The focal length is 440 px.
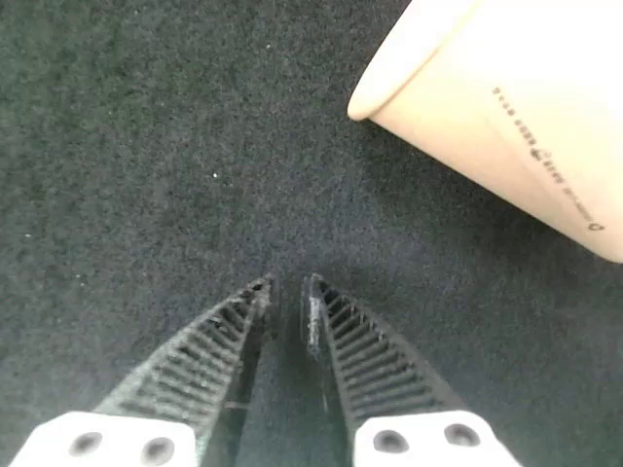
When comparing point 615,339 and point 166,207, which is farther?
point 615,339

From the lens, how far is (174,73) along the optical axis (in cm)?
13.9

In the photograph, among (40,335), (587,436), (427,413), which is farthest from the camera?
(587,436)

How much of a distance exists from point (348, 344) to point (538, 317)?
0.09m

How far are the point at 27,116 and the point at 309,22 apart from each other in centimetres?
9.2

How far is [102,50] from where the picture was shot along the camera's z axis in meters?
0.14

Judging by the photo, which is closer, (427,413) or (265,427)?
(427,413)

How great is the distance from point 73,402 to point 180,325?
1.47 inches

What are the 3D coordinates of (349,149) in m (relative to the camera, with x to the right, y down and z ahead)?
(0.015, -0.026, 0.146)

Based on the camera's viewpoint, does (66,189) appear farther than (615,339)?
No

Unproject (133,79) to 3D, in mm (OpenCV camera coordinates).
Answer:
(-53, -46, 138)

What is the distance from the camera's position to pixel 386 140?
148 mm

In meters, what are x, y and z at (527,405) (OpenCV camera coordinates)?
(0.072, 0.058, 0.145)

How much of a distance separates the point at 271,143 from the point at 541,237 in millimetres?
99

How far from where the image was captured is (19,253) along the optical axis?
13.0 cm

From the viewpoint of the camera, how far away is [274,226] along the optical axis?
14.1 centimetres

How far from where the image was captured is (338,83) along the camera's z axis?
14.7 cm

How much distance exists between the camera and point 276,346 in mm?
133

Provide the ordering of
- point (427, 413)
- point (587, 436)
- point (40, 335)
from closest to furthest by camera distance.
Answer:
point (427, 413) < point (40, 335) < point (587, 436)

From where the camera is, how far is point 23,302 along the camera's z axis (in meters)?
0.13

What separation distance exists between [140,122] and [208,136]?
21 millimetres

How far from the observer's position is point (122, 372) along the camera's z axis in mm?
133

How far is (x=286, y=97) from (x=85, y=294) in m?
0.09
